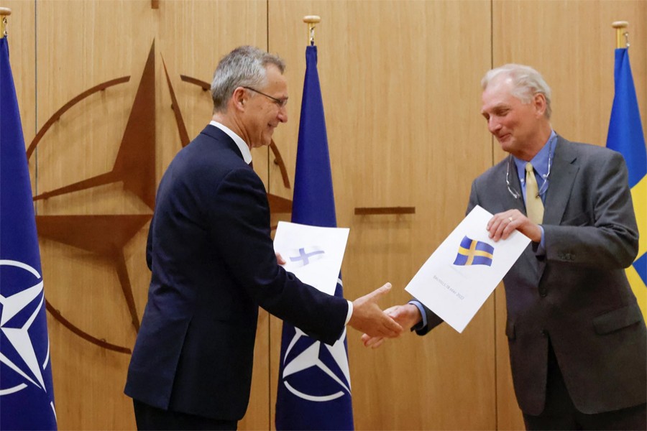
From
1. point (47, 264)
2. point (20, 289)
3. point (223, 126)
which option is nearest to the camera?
point (223, 126)

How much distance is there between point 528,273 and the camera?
2.46m

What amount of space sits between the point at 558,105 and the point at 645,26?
2.34ft

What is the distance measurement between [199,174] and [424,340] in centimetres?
234

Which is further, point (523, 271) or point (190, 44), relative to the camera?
point (190, 44)

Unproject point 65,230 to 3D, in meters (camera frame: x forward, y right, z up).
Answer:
(3.63, -1.39, -0.08)

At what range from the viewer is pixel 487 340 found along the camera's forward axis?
394 cm

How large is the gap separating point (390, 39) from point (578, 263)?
2053 millimetres

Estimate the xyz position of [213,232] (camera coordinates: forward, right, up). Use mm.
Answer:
(1967, -320, -49)

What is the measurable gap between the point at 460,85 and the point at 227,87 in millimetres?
2054

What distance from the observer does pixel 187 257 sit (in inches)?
77.8

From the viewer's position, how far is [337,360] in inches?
123

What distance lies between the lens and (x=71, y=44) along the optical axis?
3.68 metres

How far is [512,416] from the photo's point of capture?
155 inches

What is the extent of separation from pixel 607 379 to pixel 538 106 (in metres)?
1.03

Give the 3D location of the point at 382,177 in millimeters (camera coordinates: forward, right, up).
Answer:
(3885, 337, 217)

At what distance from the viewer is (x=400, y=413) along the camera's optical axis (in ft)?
12.8

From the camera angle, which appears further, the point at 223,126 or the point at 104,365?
the point at 104,365

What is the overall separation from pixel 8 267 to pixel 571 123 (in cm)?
311

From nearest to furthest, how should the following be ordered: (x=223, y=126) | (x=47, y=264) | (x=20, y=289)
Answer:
1. (x=223, y=126)
2. (x=20, y=289)
3. (x=47, y=264)

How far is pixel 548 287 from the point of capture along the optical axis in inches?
94.6

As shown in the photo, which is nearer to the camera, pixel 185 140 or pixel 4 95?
pixel 4 95

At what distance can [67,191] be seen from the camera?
3652 mm
